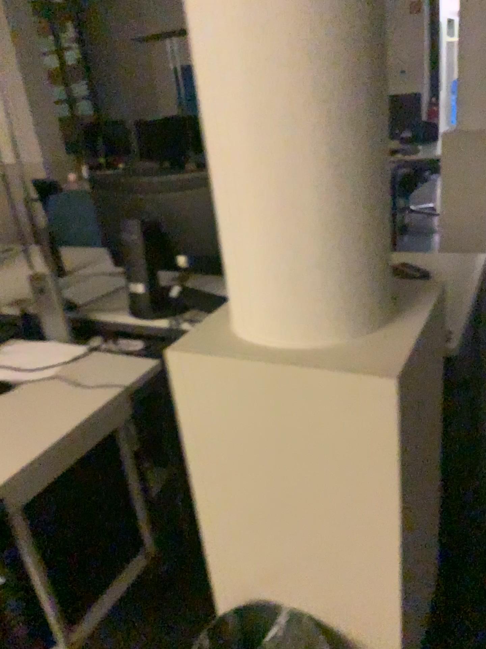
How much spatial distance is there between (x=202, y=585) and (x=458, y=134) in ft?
10.6

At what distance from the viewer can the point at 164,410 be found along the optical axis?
2.05 metres

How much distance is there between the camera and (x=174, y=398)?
117 centimetres

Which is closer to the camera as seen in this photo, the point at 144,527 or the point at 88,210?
the point at 144,527

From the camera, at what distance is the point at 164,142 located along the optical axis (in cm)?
490

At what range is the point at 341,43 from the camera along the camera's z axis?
0.85 m

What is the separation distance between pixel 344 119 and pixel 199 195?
34.6 inches

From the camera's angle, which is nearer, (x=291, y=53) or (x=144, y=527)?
(x=291, y=53)

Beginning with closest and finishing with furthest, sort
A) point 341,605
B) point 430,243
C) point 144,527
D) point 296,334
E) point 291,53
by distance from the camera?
point 291,53 → point 296,334 → point 341,605 → point 144,527 → point 430,243

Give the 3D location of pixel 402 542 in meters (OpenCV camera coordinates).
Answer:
(0.32, 0.45, 1.09)

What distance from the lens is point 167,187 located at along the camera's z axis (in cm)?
177

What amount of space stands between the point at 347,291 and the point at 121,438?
2.80 feet

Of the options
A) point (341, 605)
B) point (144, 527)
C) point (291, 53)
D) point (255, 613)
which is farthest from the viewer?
point (144, 527)

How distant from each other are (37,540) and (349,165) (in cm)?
112

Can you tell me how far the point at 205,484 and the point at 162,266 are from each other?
933 millimetres

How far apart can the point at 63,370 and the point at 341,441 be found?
3.10 feet

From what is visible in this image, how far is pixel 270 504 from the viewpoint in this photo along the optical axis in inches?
45.6

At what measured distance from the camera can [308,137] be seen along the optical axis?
35.1 inches

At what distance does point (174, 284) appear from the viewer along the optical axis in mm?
1911

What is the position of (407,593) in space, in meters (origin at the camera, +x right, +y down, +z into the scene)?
(0.39, 0.64, 1.27)

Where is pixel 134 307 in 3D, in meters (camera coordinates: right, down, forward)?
(-0.39, -0.04, 2.00)

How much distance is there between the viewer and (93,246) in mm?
2893

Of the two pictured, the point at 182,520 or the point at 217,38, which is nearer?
the point at 217,38
